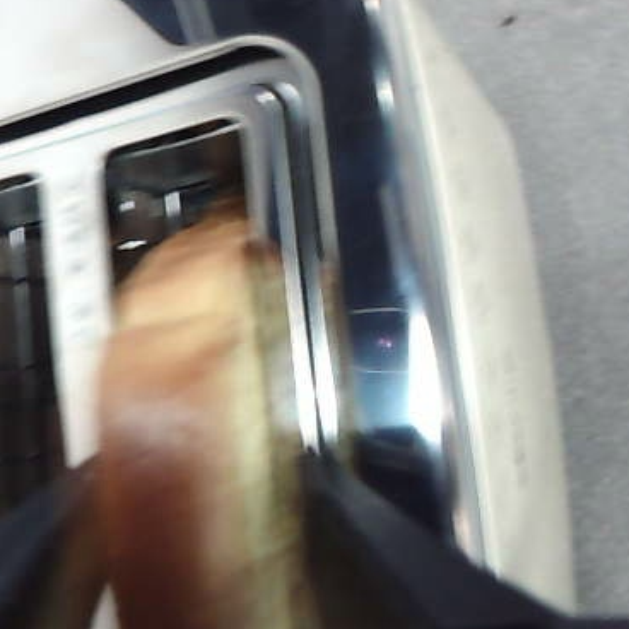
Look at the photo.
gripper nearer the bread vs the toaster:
The bread
